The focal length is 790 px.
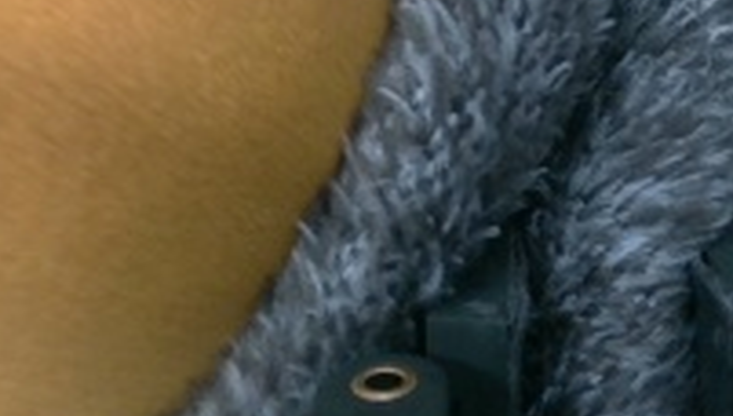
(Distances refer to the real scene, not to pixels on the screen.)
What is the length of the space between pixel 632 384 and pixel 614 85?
0.033m

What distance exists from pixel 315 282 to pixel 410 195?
1.4 cm

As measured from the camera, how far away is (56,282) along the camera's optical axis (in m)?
0.089

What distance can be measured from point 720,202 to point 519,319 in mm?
26

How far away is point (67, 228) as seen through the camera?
0.286ft

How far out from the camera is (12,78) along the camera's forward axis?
0.260ft

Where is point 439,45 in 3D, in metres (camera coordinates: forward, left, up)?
(0.082, -0.008, 0.017)

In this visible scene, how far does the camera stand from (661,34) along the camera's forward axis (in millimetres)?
83

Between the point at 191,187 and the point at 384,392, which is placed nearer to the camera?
the point at 384,392

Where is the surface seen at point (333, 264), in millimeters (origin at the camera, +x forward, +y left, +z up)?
(85, 3, -6)

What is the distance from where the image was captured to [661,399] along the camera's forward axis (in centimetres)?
7.9

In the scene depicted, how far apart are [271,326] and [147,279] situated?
17 millimetres

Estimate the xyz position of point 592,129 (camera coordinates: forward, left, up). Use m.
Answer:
(0.086, -0.025, 0.009)

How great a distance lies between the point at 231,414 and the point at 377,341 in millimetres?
17

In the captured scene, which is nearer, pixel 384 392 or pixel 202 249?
pixel 384 392

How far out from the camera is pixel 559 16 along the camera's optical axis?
0.269 ft

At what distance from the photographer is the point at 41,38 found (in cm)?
7.9

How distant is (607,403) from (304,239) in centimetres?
3.7

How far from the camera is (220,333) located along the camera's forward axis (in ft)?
0.293

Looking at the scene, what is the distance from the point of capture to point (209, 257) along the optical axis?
0.099 metres
